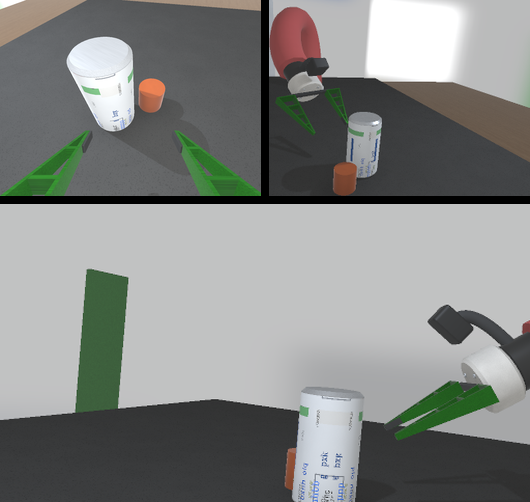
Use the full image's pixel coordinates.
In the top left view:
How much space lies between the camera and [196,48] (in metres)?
0.336

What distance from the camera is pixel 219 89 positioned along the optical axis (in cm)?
24.6

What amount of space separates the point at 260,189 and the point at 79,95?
29.9 cm

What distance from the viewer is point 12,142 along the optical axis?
0.197m

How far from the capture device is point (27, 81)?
0.283m

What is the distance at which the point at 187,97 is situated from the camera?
23.8 cm

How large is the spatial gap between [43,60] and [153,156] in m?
0.351

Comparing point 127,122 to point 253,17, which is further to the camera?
point 253,17

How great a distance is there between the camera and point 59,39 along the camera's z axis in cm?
39.7

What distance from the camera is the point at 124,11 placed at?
0.525 metres

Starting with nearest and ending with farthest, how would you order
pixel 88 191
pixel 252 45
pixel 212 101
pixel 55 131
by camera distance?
pixel 88 191 → pixel 55 131 → pixel 212 101 → pixel 252 45

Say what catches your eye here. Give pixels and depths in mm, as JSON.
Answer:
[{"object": "can", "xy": [105, 80], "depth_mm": 112}, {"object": "cylinder", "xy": [151, 94], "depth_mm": 191}]

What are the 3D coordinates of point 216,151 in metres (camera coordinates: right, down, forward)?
(0.121, 0.075, 0.178)

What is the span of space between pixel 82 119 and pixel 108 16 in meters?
0.455

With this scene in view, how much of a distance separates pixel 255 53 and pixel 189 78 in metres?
0.201

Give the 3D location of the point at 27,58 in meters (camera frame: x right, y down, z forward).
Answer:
(-0.278, -0.106, 0.339)

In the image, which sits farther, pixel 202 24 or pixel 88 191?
pixel 202 24

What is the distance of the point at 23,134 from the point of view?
8.07 inches
